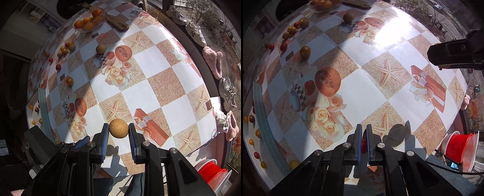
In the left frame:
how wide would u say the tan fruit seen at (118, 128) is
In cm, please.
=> Probably around 2.3 cm.
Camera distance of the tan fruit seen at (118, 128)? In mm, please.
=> Close to 105 mm.
